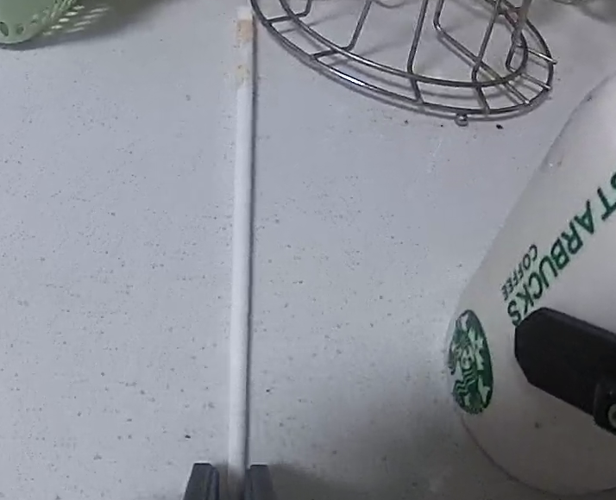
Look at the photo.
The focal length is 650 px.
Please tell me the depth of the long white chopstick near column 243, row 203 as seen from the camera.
23.4 cm

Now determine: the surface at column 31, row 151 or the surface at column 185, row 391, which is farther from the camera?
the surface at column 31, row 151

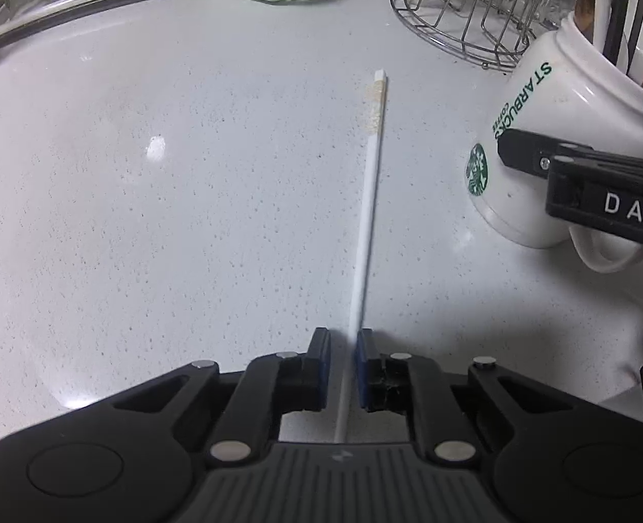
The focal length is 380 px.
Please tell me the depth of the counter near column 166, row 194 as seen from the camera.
20.2 cm

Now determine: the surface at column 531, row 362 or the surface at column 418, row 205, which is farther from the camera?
the surface at column 418, row 205

